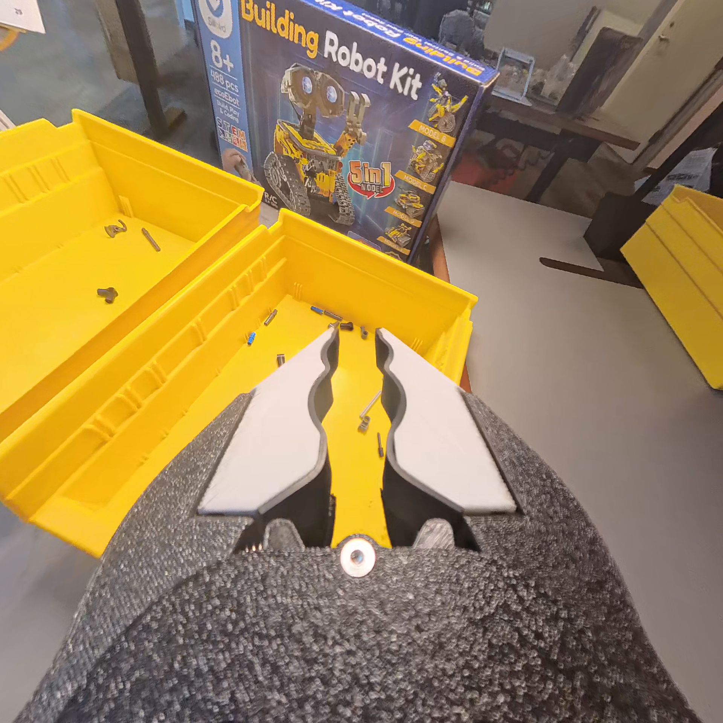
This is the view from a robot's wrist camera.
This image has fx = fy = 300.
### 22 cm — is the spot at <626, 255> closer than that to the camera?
no

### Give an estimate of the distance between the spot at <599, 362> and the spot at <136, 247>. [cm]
55.8 cm

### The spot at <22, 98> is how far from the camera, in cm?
158.8 cm

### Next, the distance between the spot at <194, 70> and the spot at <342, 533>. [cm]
327.6 cm

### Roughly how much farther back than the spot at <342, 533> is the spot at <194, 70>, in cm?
199.7 cm

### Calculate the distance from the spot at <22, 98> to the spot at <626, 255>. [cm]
274.3 cm

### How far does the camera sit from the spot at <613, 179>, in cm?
301.9 cm

